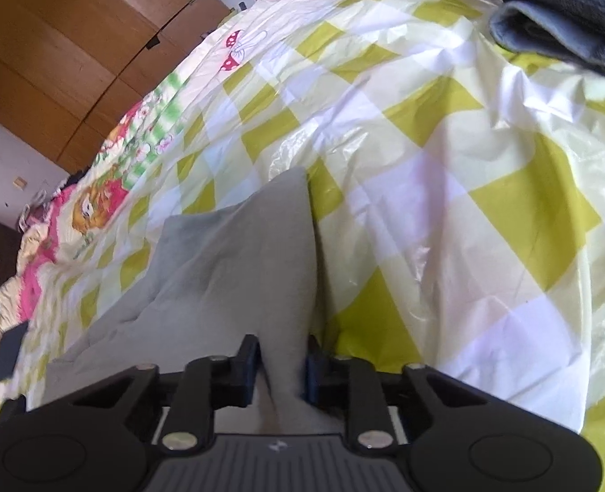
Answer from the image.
Point [158, 35] or point [245, 68], farther from camera? point [158, 35]
Point [136, 335] or point [426, 374], farther from camera? point [136, 335]
Point [511, 228] or point [434, 183], farther from camera? point [434, 183]
Depth of point [48, 118] from the viewer? roughly 68.7in
What's the distance between point [434, 183] and point [136, 335]? roughly 9.1in
Can you estimate how far point [426, 374] is from point [48, 118]? roughly 105.9in
How far are point [245, 68] and point [511, 228] from each other? roughly 17.7in
